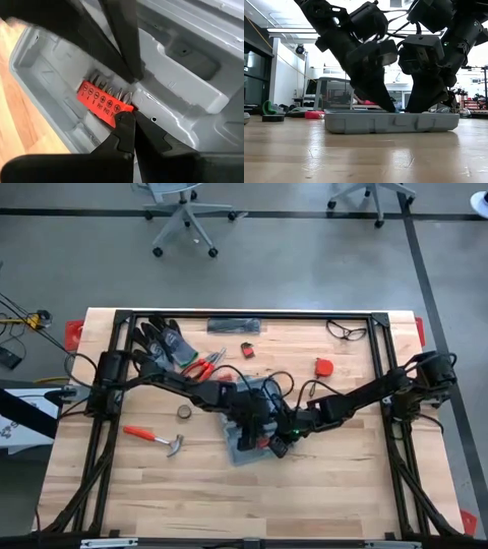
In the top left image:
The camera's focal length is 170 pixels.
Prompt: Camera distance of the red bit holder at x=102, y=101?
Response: about 4.9 in

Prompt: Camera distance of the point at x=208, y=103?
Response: about 3.9 in

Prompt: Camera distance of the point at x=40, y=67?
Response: about 5.9 in

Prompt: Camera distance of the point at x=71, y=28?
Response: about 2.6 in

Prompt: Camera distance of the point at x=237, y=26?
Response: about 3.6 in

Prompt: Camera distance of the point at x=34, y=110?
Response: about 5.8 in

